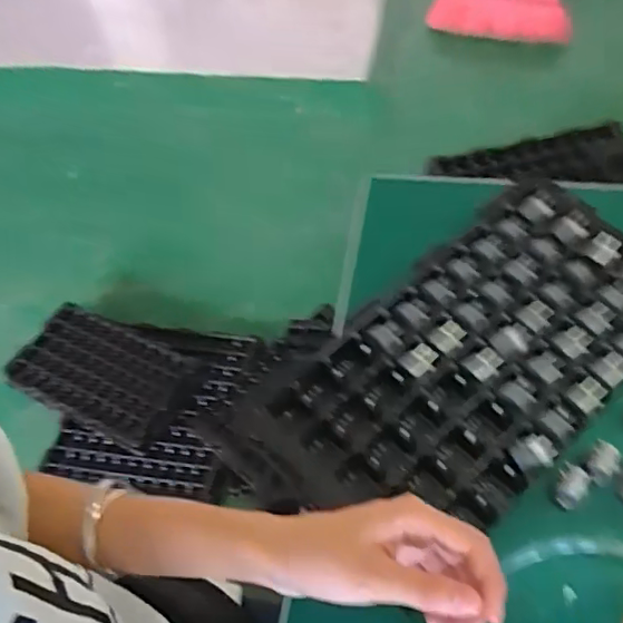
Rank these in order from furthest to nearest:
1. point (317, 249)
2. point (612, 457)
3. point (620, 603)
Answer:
point (317, 249)
point (612, 457)
point (620, 603)

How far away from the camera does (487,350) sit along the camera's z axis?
1.622ft

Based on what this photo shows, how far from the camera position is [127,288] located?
6.046ft

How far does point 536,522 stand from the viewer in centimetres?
42.3

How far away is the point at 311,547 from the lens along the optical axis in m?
0.330

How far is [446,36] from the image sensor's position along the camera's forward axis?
6.842ft

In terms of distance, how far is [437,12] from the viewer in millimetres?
2084

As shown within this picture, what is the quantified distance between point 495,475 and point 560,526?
0.057 m

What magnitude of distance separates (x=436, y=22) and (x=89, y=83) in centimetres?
114.9

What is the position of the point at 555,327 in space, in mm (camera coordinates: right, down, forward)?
(201, 13, 507)

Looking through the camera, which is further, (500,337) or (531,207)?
(531,207)

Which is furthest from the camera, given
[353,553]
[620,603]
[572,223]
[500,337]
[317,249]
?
[317,249]

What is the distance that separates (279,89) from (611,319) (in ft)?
5.736

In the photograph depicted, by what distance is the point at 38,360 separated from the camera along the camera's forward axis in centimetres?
147.7

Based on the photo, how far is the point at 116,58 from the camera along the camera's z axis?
2730 mm

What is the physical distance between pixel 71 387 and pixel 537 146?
1.056 meters

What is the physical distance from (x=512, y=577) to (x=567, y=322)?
21.1 cm

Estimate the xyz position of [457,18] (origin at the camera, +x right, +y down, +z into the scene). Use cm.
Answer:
(46.9, -91.9, 208.2)

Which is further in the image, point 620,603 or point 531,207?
point 531,207

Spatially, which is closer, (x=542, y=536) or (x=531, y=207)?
(x=542, y=536)

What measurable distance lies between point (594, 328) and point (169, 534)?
0.354 meters

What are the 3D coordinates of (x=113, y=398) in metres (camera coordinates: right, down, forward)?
(-0.412, 0.188, 1.396)

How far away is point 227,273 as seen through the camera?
6.614 ft
